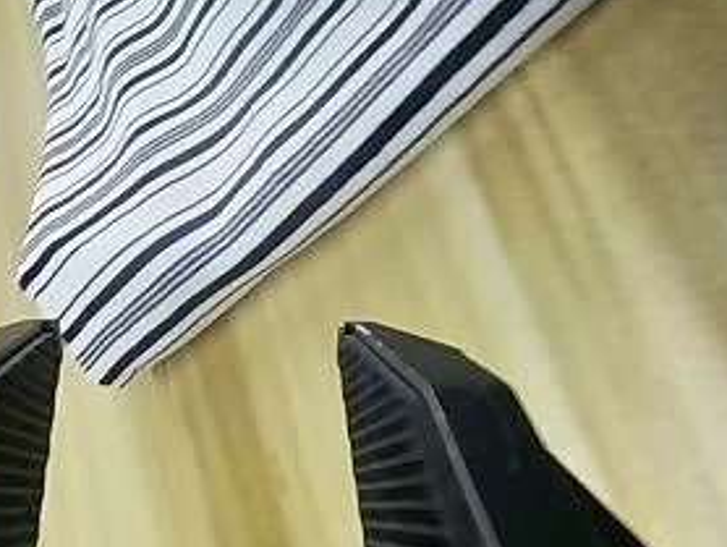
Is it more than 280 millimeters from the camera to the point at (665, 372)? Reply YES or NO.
NO

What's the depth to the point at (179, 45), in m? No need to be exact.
0.21 meters

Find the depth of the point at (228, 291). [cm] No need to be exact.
20 centimeters

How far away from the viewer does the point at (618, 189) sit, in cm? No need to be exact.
13 centimeters

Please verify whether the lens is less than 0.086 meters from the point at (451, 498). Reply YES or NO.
YES

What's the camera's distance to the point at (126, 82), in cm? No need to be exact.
23 centimeters

